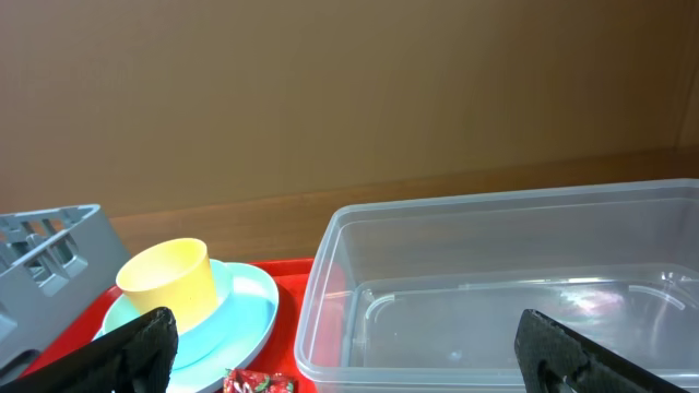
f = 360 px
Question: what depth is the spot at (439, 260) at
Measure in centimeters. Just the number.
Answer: 34.9

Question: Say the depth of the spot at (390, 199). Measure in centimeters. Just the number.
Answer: 57.0

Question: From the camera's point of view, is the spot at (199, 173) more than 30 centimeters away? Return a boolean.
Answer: True

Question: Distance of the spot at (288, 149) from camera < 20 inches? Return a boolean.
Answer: False

